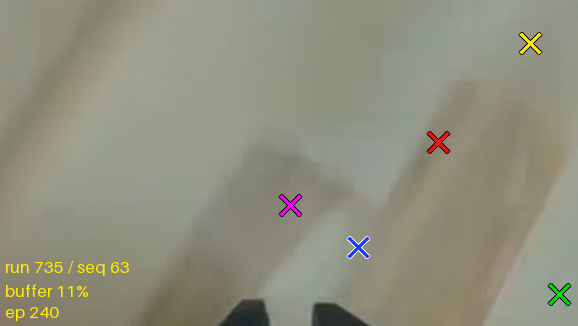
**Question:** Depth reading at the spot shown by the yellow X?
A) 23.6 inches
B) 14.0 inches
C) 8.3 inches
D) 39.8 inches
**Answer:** C)

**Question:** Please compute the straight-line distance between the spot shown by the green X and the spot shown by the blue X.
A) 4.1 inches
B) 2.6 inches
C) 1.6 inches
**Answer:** B)

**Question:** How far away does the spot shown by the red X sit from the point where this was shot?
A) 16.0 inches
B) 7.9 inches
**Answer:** B)

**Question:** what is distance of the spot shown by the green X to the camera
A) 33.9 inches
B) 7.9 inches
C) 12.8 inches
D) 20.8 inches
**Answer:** B)

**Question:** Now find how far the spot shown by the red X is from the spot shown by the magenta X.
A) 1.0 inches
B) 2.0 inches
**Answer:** B)

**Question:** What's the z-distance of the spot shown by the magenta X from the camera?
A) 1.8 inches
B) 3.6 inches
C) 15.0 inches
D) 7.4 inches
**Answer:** D)

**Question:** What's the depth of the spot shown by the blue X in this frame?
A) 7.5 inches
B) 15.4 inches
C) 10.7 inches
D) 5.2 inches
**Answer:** A)

